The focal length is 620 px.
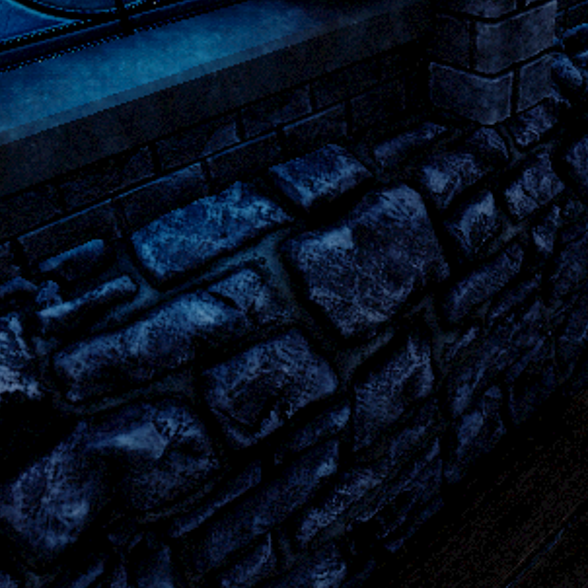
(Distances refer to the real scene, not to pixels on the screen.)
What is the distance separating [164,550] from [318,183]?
1.46 m

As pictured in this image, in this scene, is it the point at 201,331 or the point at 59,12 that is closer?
the point at 59,12

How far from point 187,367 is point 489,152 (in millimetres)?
1709

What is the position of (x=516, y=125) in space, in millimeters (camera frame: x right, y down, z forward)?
(1133, -854, 2979)

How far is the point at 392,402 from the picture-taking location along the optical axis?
2773 millimetres

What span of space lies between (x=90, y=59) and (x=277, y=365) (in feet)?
4.11

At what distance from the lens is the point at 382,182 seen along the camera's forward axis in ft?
8.73

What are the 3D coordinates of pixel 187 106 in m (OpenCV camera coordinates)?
(-0.36, -0.65, 2.09)

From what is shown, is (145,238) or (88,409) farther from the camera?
(145,238)

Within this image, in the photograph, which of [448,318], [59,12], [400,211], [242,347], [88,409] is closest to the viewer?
[59,12]

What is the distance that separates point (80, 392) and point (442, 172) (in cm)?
169

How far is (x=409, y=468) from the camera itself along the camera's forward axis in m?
3.11

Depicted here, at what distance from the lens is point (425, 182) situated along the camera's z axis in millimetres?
2664

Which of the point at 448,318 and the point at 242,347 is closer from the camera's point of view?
the point at 242,347

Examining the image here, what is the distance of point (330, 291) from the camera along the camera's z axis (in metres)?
2.44

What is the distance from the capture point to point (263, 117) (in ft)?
8.11

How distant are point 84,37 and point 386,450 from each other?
2.11 metres

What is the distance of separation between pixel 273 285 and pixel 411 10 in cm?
125

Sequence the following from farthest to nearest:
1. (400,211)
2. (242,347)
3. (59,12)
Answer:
1. (400,211)
2. (242,347)
3. (59,12)

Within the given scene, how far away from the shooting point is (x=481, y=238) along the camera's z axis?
2.82 m

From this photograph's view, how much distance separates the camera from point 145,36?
2091mm

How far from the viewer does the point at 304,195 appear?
99.3 inches

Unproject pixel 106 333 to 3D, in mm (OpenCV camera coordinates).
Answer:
(-627, 114, 2227)
